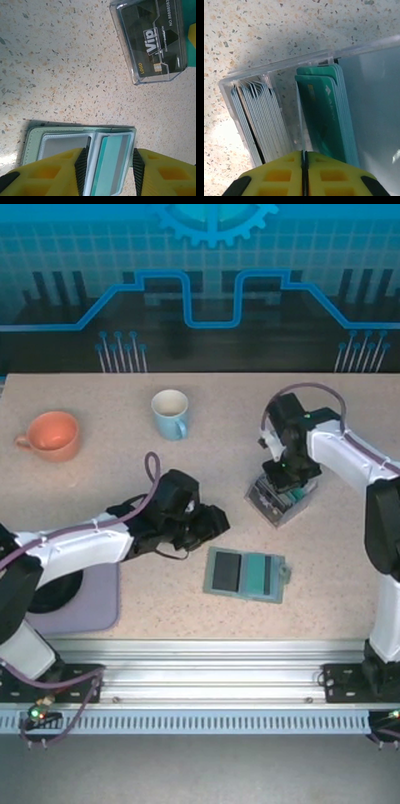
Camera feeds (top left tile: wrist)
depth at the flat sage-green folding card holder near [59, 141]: 150mm
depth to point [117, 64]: 195mm
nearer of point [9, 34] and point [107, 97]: point [9, 34]
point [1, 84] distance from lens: 123mm
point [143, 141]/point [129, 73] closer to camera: point [129, 73]
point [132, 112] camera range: 232mm
